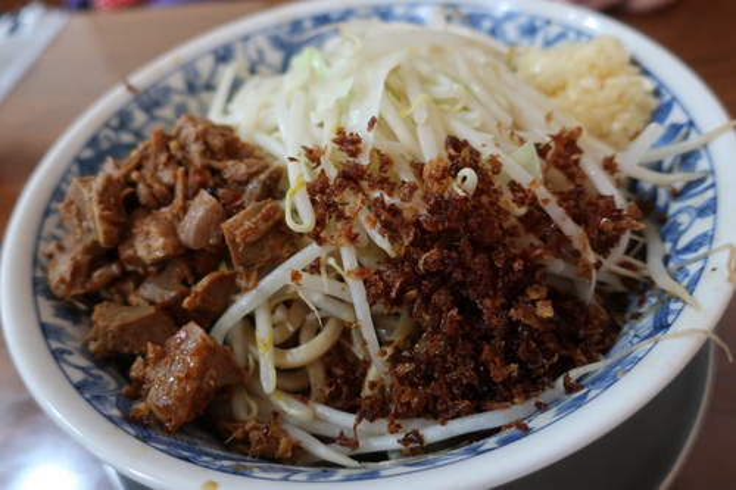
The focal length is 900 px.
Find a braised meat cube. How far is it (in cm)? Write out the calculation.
Pixel: (183, 377)
Endpoints: (131, 412), (230, 348)
Size in the image = sqrt((230 - 131)**2 + (412 - 348)**2) = 118 px
True size ~ 2.8 cm
Depth = focal length * true size / size in the image = 900 * 2.8 / 118 = 21.4 cm
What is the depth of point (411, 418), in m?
0.215
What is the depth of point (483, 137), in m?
0.225
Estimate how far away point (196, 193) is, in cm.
23.3
